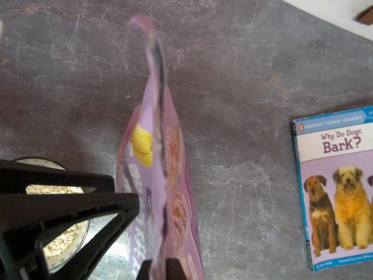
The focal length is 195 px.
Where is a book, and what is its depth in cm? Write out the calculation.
Pixel: (346, 185)
Opposite edges: (340, 111), (359, 262)
Apparent size = √((359 - 340)² + (262 - 111)²) = 152 px
Actual size ≈ 22.8 cm
Depth = focal length × actual size / apparent size = 195 × 22.8 / 152 = 29.2 cm
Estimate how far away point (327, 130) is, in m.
0.307
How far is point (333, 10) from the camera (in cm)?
29.6
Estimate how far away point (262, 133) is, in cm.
30.5
